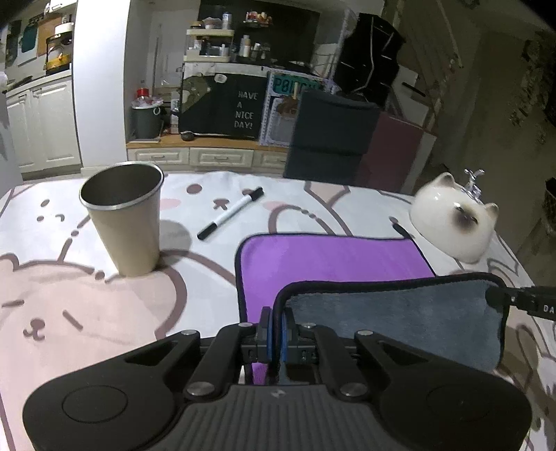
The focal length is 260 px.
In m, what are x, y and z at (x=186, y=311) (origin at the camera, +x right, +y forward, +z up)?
(-0.088, 0.238, -0.056)

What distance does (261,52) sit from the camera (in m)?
1.39

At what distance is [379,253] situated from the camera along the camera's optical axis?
0.35m

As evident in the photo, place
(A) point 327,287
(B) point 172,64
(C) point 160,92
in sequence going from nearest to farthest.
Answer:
1. (A) point 327,287
2. (B) point 172,64
3. (C) point 160,92

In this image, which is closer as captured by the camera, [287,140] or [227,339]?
[227,339]

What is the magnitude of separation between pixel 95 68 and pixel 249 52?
1091 millimetres

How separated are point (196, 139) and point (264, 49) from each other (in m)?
0.85

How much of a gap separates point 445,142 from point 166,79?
294.3 centimetres

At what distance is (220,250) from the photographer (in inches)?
11.94

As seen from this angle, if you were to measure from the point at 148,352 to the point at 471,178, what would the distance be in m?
0.49

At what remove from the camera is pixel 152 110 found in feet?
4.98

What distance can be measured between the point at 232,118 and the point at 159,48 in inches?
37.41

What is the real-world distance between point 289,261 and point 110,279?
208 millimetres

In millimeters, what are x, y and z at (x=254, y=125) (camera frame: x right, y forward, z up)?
(-166, 1769, 960)

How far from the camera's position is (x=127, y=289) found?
0.783 ft

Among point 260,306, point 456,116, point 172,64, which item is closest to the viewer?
point 260,306

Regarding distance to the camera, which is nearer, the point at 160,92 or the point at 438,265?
the point at 438,265

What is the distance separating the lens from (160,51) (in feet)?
4.81

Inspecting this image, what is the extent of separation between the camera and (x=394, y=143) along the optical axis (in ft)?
5.55

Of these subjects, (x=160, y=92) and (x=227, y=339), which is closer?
(x=227, y=339)

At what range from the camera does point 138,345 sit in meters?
0.20

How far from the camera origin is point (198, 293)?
0.838 feet

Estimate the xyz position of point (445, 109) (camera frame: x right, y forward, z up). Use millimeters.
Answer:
(1811, 2038, 1555)
